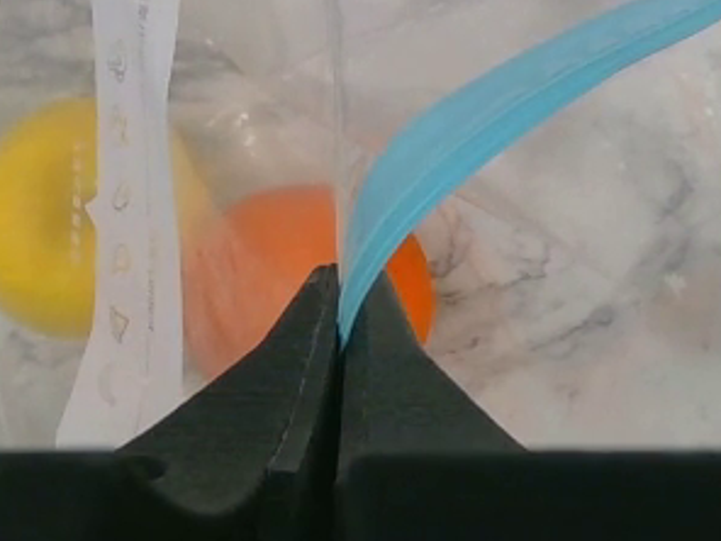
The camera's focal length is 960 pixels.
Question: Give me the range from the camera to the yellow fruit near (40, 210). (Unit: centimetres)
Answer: approximately 28.1 cm

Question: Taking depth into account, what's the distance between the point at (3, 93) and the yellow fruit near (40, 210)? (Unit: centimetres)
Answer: approximately 10.3 cm

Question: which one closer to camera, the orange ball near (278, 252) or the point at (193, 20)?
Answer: the orange ball near (278, 252)

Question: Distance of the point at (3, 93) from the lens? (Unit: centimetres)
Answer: approximately 36.1 cm

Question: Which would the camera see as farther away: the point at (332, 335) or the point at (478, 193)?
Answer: the point at (478, 193)

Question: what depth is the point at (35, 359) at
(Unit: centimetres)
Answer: approximately 35.6 cm

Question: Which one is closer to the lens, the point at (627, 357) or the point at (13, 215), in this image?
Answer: the point at (13, 215)

